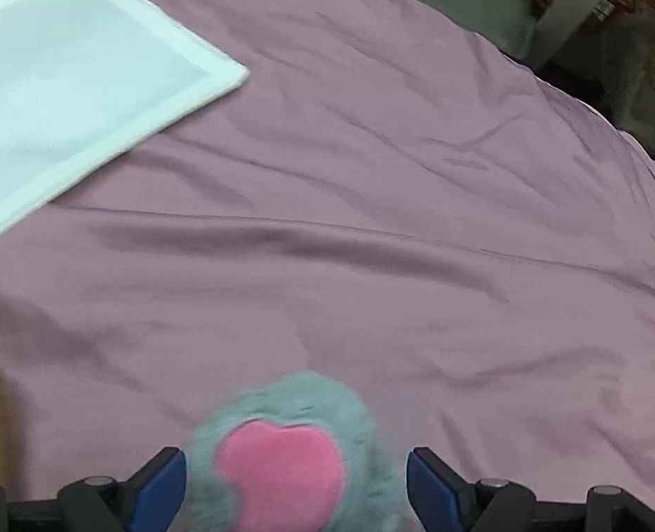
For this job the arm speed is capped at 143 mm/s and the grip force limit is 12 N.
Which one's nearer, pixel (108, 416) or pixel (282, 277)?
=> Pixel (108, 416).
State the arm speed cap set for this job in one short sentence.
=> The arm speed is capped at 143 mm/s.
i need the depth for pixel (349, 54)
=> 37.6 centimetres.
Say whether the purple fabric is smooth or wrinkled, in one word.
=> Wrinkled
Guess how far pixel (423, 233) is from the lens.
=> 29.9 centimetres.
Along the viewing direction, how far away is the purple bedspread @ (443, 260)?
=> 28.6 centimetres.
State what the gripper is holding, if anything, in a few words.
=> Nothing; its jaws are open.
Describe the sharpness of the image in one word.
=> Soft
